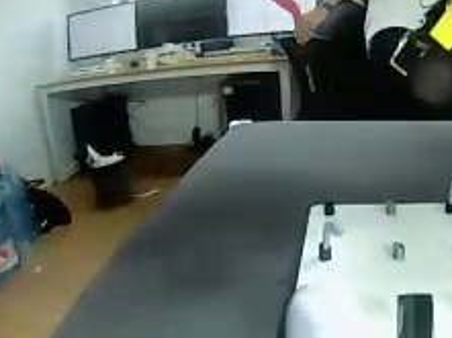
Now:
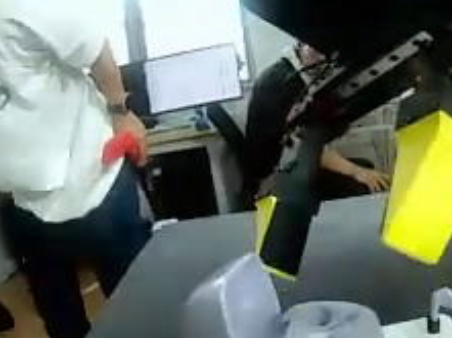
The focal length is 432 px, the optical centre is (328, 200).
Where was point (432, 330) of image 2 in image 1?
[448, 211]
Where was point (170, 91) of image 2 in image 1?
[249, 16]
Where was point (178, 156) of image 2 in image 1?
[251, 77]
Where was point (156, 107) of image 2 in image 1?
[233, 30]
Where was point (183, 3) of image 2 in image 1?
out of view
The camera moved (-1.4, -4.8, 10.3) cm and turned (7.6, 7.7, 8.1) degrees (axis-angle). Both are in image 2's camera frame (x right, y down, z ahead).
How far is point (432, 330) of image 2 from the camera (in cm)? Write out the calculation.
Same point in image 1: (448, 211)
Lens distortion: too large to triangulate
Depth ≈ 31.9 cm
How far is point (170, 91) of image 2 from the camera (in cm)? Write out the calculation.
Same point in image 1: (249, 16)
Lens distortion: too large to triangulate
Depth ≈ 235.7 cm
